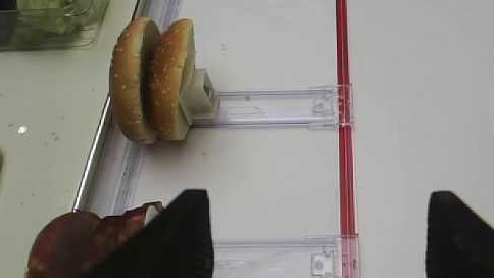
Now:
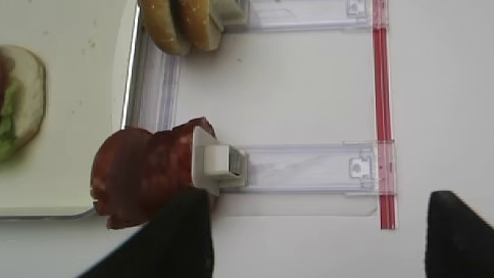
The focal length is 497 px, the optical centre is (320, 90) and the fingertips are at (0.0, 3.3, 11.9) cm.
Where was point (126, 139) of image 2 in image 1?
[74, 221]
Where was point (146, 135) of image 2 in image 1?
[96, 219]
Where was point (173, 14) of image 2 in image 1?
[142, 98]
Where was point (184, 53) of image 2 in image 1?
[148, 141]
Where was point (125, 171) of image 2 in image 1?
[67, 251]
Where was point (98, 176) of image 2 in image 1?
[37, 256]
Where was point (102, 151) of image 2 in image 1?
[46, 231]
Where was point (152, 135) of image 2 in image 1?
[102, 219]
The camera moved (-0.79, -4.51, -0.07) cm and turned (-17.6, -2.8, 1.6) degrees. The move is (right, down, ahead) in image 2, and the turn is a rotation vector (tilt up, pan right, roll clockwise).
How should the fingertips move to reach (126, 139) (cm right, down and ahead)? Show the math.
In image 1: (74, 221)
Lens distortion: small
Without the rotation = (74, 221) rotated by (17.6, 2.8, -1.6) degrees = (113, 70)
Parallax in y = 70 - 139 = -69 px
Pixels from centre = 70 - 90 = -20 px
Depth = (focal length * move down - pixels from centre * move ahead) / parallax = (497 * (-4.51) - (-20) * (-0.07)) / (-69) = (-2241.47 - 1.4) / (-69) = -2242.87 / (-69) = 32.5 cm
Right of the camera = (x - centre x) * depth / focal length = (126 - 320) * 32.5 / 497 = -12.7 cm
Down from the camera = (y - centre y) * depth / focal length = (139 - 90) * 32.5 / 497 = 3.2 cm
From the fingertips = (right, down, depth) - fingertips = (-12.7, 3.2, 32.5) - (0.0, 3.3, 11.9) = (-12.7, -0.1, 20.6) cm
Between the fingers? no
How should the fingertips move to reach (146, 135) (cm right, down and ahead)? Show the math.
In image 1: (96, 219)
Lens distortion: small
Without the rotation = (96, 219) rotated by (17.6, 2.8, -1.6) degrees = (133, 68)
Parallax in y = 68 - 135 = -67 px
Pixels from centre = 68 - 90 = -22 px
Depth = (focal length * move down - pixels from centre * move ahead) / parallax = (497 * (-4.51) - (-22) * (-0.07)) / (-67) = (-2241.47 - 1.54) / (-67) = -2243.01 / (-67) = 33.5 cm
Right of the camera = (x - centre x) * depth / focal length = (146 - 320) * 33.5 / 497 = -11.7 cm
Down from the camera = (y - centre y) * depth / focal length = (135 - 90) * 33.5 / 497 = 3.0 cm
From the fingertips = (right, down, depth) - fingertips = (-11.7, 3.0, 33.5) - (0.0, 3.3, 11.9) = (-11.7, -0.3, 21.6) cm
Between the fingers? no
